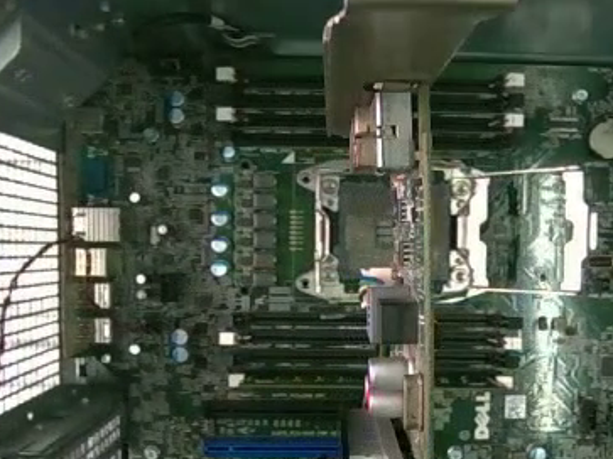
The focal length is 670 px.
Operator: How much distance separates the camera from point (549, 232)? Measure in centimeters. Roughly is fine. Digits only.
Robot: 35
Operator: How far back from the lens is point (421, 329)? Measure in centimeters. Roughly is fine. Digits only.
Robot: 13
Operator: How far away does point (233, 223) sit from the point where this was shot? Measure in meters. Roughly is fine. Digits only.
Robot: 0.36
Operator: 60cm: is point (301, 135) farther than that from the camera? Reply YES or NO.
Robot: NO
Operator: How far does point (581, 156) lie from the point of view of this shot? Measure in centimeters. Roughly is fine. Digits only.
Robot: 35
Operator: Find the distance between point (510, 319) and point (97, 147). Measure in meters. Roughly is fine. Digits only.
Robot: 0.24
